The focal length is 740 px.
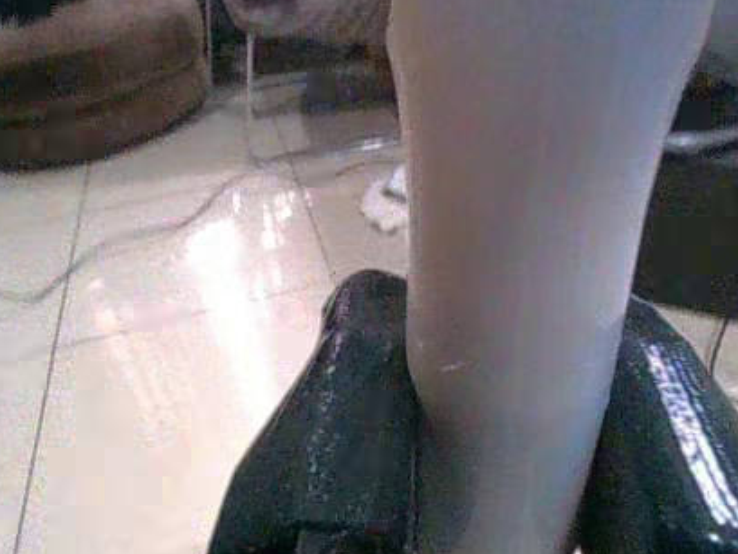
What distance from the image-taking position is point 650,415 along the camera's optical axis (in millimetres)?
66

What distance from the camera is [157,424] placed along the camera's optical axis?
1.133 metres

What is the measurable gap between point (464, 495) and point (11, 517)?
1.115 m

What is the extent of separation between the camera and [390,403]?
66 millimetres

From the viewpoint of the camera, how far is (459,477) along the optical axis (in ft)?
0.234

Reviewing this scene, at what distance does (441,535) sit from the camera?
0.257 ft

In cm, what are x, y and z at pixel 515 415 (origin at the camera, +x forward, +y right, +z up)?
(6.5, 1.3, -1.2)

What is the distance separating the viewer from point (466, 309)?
6.0 centimetres

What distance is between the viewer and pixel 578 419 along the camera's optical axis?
0.066m

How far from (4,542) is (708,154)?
1.098m

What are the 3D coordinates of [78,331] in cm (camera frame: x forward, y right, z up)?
(134.2, -50.9, -9.5)

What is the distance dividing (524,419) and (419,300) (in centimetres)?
1.4

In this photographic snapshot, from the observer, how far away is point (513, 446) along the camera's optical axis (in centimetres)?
6.7

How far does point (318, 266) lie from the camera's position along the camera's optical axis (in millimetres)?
1421

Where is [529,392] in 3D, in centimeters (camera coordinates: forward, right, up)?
(6.3, 1.4, -1.0)
